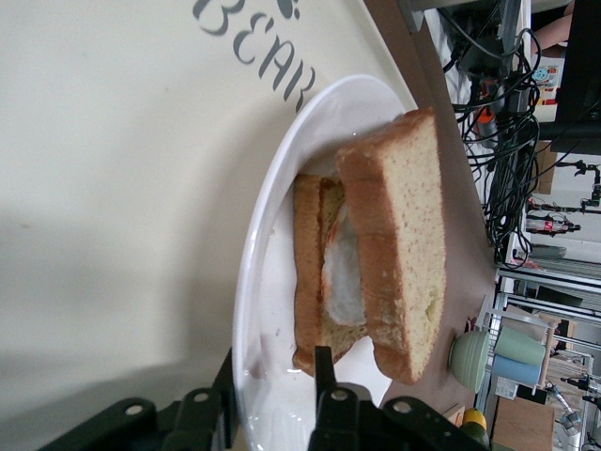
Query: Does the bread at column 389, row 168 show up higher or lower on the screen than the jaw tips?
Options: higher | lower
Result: higher
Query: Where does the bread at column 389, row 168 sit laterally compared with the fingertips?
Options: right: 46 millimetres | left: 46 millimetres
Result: right: 46 millimetres
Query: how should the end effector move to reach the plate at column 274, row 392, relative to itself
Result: left: 4 millimetres / down: 18 millimetres / forward: 11 millimetres
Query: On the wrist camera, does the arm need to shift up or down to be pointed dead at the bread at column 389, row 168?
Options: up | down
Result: up
